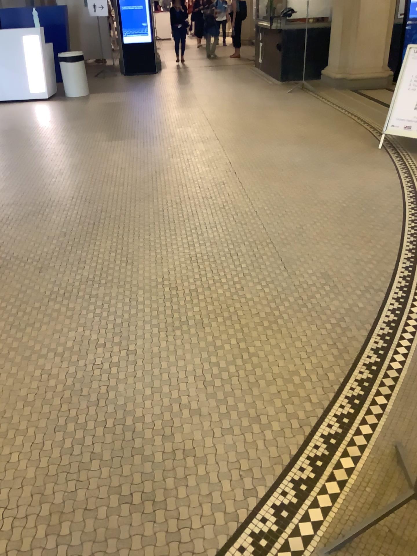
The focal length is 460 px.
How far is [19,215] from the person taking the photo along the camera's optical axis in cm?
384

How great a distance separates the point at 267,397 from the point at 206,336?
506 millimetres

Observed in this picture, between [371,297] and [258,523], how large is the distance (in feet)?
4.96

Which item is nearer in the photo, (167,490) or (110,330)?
(167,490)

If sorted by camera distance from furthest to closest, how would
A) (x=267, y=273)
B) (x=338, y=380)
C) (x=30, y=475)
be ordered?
(x=267, y=273)
(x=338, y=380)
(x=30, y=475)

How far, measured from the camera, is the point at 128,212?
12.5 feet

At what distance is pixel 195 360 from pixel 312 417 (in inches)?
24.2

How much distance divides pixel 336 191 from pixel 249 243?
49.2 inches

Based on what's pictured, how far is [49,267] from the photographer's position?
10.0 feet

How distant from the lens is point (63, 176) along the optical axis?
464cm

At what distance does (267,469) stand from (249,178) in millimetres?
3165

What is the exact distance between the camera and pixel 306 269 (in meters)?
2.92

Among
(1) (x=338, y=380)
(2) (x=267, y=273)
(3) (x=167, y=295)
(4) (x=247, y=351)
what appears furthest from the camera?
(2) (x=267, y=273)

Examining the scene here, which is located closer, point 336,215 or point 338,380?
point 338,380

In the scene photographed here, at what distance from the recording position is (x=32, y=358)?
2.28 meters

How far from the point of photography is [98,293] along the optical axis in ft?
9.05

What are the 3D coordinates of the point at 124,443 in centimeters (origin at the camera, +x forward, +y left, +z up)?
(182, 33, -67)

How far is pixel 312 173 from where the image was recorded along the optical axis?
14.6 feet

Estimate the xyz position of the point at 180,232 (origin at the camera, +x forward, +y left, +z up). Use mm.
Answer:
(3451, 205, 296)

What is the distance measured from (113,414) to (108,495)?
37 cm

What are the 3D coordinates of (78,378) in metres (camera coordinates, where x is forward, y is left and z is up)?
(2.14, 0.60, -0.49)

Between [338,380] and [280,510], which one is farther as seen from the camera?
[338,380]

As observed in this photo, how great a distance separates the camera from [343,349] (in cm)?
225
